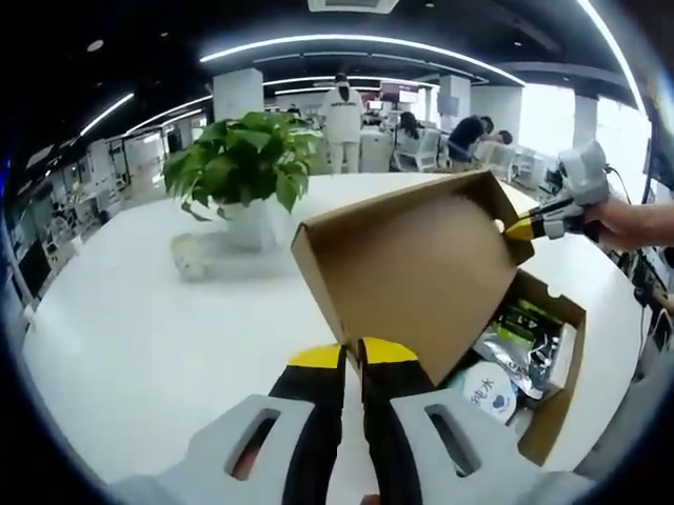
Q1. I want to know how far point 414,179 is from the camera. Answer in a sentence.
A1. I'd estimate 940 millimeters.

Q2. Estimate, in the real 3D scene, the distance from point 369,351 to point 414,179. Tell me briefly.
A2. ~956 millimeters

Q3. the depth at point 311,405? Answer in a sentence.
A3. I'd estimate 58 millimeters.

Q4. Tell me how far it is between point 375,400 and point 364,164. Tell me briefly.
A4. Roughly 3200 millimeters.

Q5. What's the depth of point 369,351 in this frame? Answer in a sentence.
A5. It's about 95 millimeters away.

